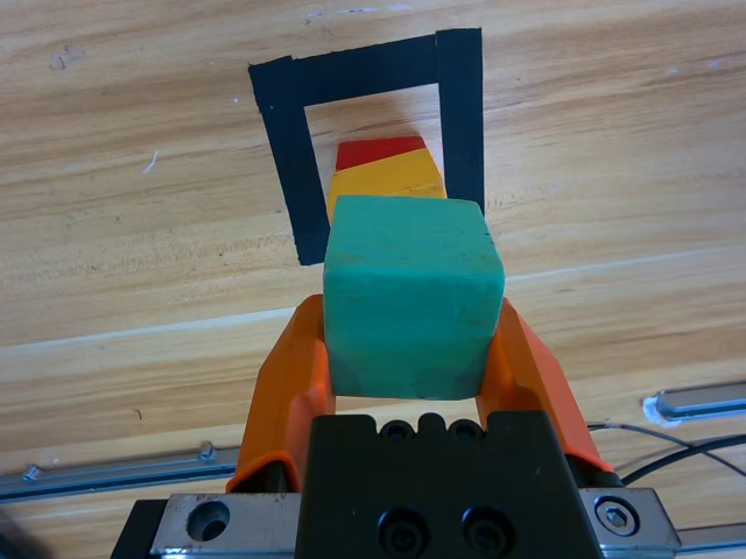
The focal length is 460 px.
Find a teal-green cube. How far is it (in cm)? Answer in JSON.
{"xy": [413, 268], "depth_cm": 10.0}
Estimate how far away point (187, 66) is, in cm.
20.0
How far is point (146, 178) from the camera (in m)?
0.226
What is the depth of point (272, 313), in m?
0.272
